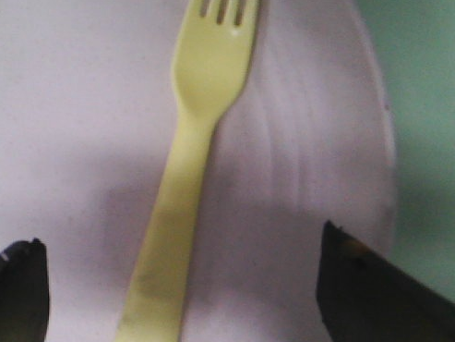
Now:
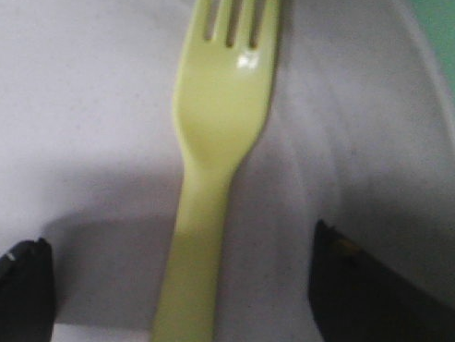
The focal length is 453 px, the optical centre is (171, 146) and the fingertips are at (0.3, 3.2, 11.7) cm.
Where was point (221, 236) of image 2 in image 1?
[202, 179]
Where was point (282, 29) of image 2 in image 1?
[261, 13]
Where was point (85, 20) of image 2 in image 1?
out of view
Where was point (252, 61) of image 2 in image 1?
[236, 35]
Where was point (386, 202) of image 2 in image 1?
[332, 154]
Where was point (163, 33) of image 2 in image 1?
[168, 9]
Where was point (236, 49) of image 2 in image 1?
[225, 25]
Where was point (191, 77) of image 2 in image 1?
[189, 44]
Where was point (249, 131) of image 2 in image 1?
[231, 89]
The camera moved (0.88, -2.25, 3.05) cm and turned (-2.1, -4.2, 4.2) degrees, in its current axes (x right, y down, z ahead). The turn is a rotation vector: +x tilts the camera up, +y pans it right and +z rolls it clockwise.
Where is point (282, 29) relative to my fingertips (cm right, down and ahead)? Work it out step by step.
Same point in image 1: (261, 13)
Lens distortion: small
Without the rotation = (261, 13) rotated by (2.1, 4.2, -4.2) degrees = (286, -15)
Shift in y = -15 - 29 = -44 px
Pixels from centre = -15 - 146 = -161 px
Depth = (focal length · move down - pixels from centre · move ahead) / shift = (453 · (-2.25) - (-161) · 3.05) / (-44) = (-1019.25 - (-491.05)) / (-44) = -528.2 / (-44) = 12.0 cm
Right of the camera = (x - centre x) · depth / focal length = (282 - 171) · 12.0 / 453 = 2.9 cm
Down from the camera = (y - centre y) · depth / focal length = (29 - 146) · 12.0 / 453 = -3.1 cm
From the fingertips = (right, down, depth) - fingertips = (2.9, -3.1, 12.0) - (0.3, 3.2, 11.7) = (2.6, -6.3, 0.3) cm
Would the fingertips close on that exact spot? no
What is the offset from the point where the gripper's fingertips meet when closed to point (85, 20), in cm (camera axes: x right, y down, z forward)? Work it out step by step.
Same point in image 1: out of view, so can't triangulate
Depth by eye ≈ 12.8 cm
Right of the camera = (x - centre x) · depth / focal length = (85 - 171) · 12.8 / 453 = -2.4 cm
Down from the camera = (y - centre y) · depth / focal length = (20 - 146) · 12.8 / 453 = -3.6 cm
From the fingertips = (right, down, depth) - fingertips = (-2.4, -3.6, 12.8) - (0.3, 3.2, 11.7) = (-2.7, -6.8, 1.1) cm
Would the fingertips close on that exact spot? no
